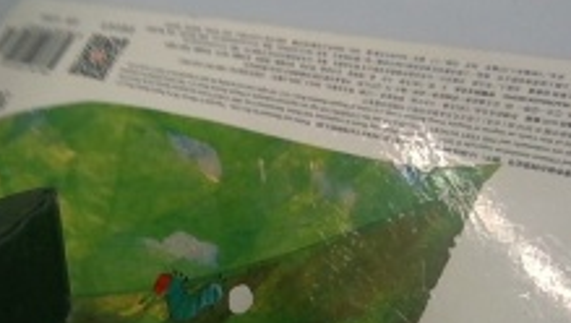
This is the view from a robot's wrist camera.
Query: How far off is point [108, 128] from whoever took this picture (cm)? Number only.
Result: 14.8
Query: Tell me which of point [486, 69] and point [275, 29] sits nearer to the lens.
Result: point [486, 69]
Query: Distance between point [486, 69] and point [335, 256] please
I need it in cm. Number only.
Result: 5.9
